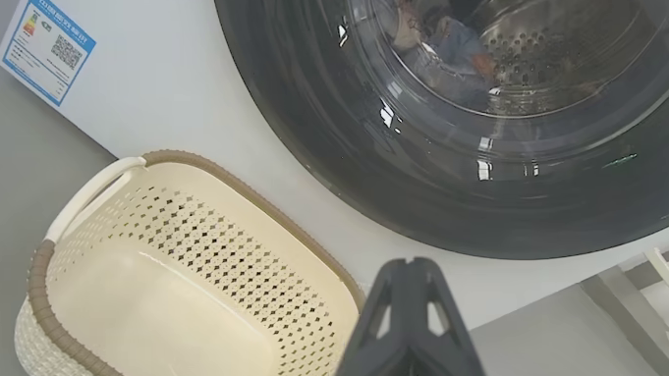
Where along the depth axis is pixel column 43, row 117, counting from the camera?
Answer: 562 mm
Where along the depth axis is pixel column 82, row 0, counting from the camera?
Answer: 458 mm
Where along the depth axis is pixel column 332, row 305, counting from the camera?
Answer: 540 mm
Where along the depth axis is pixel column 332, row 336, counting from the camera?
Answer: 520 mm
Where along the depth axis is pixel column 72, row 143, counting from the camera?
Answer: 566 mm
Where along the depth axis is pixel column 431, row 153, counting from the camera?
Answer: 429 mm
